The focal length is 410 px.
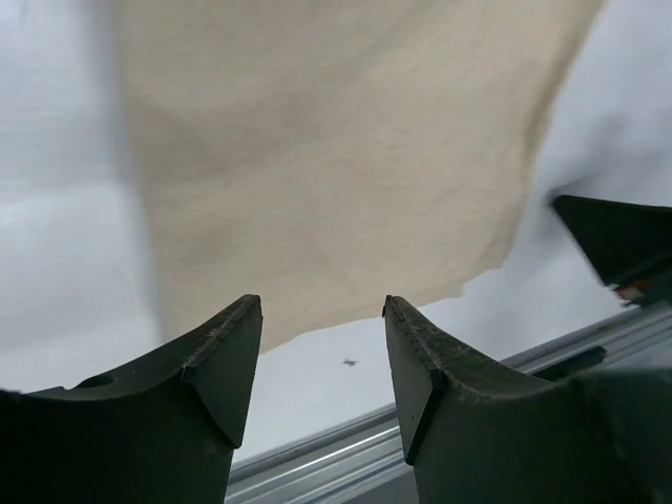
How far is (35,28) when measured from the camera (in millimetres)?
150

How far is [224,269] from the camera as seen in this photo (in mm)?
234

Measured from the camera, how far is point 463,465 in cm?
6.3

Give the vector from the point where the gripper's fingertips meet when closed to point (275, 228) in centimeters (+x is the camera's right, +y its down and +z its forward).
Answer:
(-3.0, -3.3, 8.5)

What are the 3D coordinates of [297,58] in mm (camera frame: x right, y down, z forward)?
(-20, -95, 194)

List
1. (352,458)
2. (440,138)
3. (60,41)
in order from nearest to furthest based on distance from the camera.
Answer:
(60,41) → (440,138) → (352,458)

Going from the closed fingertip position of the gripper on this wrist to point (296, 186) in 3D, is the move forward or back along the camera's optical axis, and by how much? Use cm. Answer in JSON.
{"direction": "forward", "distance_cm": 7.7}

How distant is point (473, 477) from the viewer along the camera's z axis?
0.06 m

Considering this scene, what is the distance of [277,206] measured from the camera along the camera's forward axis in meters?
0.23

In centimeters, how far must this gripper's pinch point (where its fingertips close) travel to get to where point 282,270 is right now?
10.5

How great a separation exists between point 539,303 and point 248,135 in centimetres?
33.9

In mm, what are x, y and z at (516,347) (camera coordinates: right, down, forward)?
(188, 94, 433)

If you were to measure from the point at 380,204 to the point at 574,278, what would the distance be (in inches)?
10.81

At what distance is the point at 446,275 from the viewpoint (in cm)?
32.1

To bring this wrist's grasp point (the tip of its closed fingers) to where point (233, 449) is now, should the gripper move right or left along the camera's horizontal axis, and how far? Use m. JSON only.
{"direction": "left", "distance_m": 0.022}

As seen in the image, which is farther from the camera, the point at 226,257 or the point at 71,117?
the point at 226,257

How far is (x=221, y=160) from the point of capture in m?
0.20

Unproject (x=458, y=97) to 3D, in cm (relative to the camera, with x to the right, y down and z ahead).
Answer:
(7.1, -9.6, 24.5)

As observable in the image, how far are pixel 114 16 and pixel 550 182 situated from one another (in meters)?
0.31

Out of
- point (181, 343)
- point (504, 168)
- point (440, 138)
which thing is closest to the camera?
point (181, 343)

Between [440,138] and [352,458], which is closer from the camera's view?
[440,138]

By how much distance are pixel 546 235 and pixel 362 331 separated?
0.18 m

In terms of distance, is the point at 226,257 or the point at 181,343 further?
the point at 226,257

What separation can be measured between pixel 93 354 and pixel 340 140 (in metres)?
0.18

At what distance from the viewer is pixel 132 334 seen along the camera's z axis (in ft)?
0.75

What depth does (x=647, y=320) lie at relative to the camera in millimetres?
560

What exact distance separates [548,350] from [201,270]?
41.5 cm
